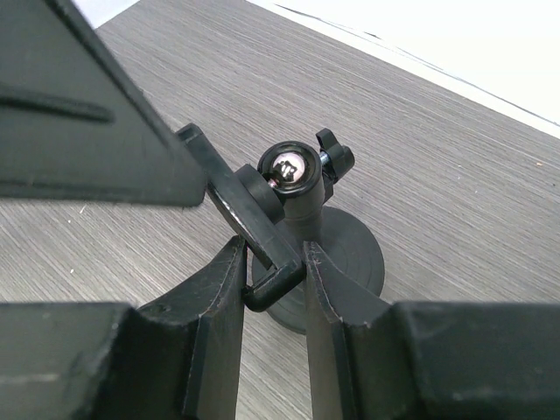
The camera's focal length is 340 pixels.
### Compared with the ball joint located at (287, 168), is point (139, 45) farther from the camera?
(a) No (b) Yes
b

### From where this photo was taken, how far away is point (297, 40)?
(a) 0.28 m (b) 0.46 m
b

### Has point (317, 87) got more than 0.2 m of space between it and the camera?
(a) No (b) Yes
b

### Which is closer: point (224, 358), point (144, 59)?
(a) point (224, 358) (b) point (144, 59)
a

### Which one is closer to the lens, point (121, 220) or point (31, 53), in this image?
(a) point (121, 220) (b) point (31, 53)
b

